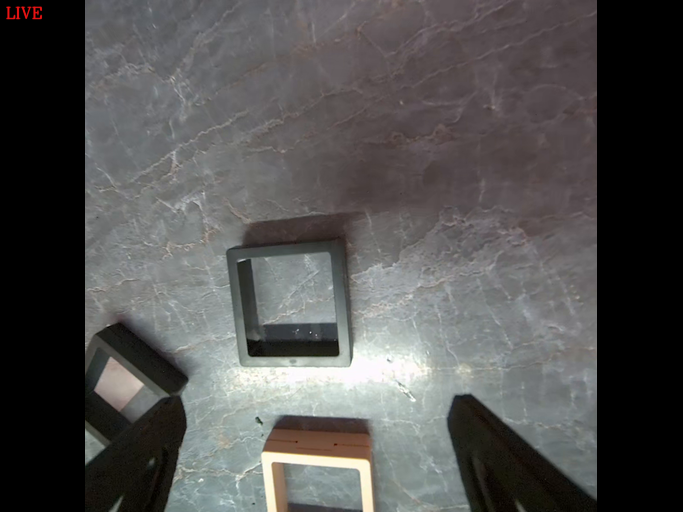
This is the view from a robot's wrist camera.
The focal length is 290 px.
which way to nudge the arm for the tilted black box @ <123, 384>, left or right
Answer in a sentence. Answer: For alignment with the tilted black box @ <123, 384>, the direction of travel is left.
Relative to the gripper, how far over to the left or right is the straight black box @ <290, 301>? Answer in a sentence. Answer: The left-right offset of the straight black box @ <290, 301> with respect to the end effector is 0.6 inches left.
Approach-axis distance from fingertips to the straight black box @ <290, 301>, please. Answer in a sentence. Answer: Along the tool axis, the straight black box @ <290, 301> sits beyond the tool tip by 3.7 inches.
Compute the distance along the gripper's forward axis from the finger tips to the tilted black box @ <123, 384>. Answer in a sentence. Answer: Along where the gripper points, the separation between its tips and the tilted black box @ <123, 384> is 3.7 inches.
